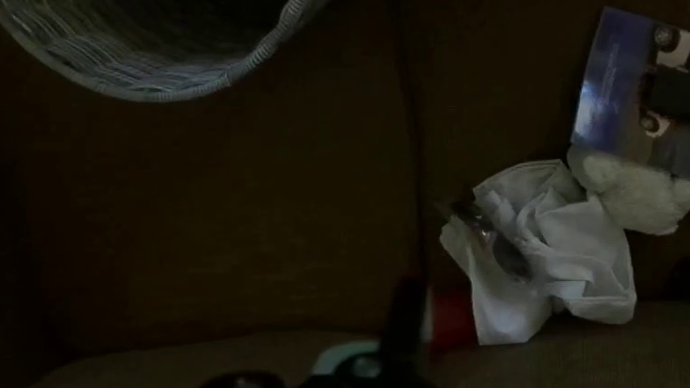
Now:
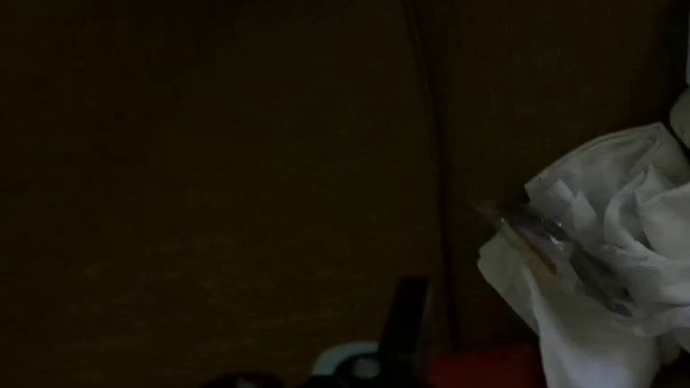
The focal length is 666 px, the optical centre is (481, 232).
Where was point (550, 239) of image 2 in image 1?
[481, 231]
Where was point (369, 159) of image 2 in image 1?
[370, 165]
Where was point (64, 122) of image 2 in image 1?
[169, 126]
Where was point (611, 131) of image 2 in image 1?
[531, 159]
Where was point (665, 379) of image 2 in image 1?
[550, 323]
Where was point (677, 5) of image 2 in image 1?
[578, 81]
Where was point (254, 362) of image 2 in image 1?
[291, 289]
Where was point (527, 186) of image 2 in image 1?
[474, 189]
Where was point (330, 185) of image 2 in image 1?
[344, 180]
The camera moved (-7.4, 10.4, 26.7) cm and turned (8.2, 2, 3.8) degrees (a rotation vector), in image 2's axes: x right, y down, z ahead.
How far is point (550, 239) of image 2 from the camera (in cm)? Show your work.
In image 1: (481, 231)
Lens distortion: small
Without the rotation = (481, 231) rotated by (-8.2, -2, -3.8) degrees = (461, 328)
Parallax in x = 461 − 550 = -89 px
Pixels from centre = 461 − 481 = -20 px
Depth = (focal length × move right − pixels from centre × move ahead) ÷ parallax = (666 × (-7.4) − (-20) × 26.7) ÷ (-89) = (-4928.4 − (-534)) ÷ (-89) = -4394.4 ÷ (-89) = 49.4 cm
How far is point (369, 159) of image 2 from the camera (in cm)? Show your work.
In image 1: (370, 165)
Lens distortion: small
Without the rotation = (370, 165) rotated by (-8.2, -2, -3.8) degrees = (345, 269)
Parallax in y = 269 − 159 = 110 px
Pixels from centre = 269 − 232 = 37 px
Depth = (focal length × move down − pixels from centre × move ahead) ÷ parallax = (666 × 10.4 − 37 × 26.7) ÷ 110 = (6926.4 − 987.9) ÷ 110 = 5938.5 ÷ 110 = 54.0 cm
